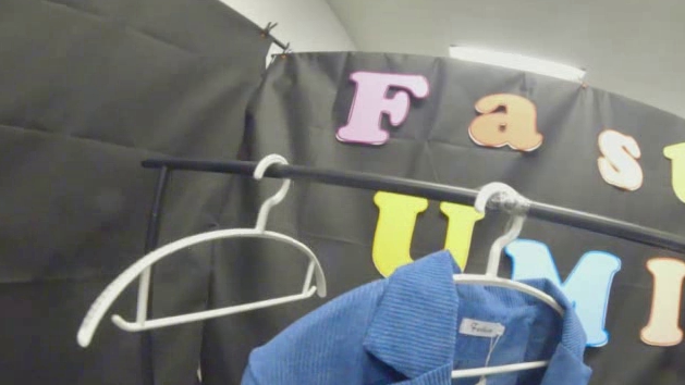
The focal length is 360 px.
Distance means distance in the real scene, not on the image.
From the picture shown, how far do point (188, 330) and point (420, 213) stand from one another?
2.636 ft

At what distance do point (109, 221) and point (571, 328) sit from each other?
99.0 centimetres

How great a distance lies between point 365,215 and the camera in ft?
3.457

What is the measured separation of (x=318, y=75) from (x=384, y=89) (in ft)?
0.902

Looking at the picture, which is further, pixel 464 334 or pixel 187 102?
pixel 187 102

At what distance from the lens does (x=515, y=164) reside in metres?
0.983

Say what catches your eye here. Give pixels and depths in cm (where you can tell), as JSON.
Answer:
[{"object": "smooth white hanger", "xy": [509, 283]}, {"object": "matt black rail", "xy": [640, 234], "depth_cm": 23.2}]

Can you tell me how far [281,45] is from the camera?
4.724 feet

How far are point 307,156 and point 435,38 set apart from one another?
2.539 m

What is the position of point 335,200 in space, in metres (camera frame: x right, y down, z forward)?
(-0.021, 0.028, 1.079)

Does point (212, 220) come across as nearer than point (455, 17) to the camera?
Yes

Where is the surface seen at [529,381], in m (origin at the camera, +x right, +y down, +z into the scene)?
(0.198, 0.219, 0.274)

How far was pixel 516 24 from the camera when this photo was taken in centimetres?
228.9

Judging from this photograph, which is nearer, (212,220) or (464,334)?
(464,334)

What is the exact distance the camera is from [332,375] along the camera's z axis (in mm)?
196

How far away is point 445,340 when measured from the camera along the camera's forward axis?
201 mm

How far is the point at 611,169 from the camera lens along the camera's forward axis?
0.874m

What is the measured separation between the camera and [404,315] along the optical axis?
0.208m
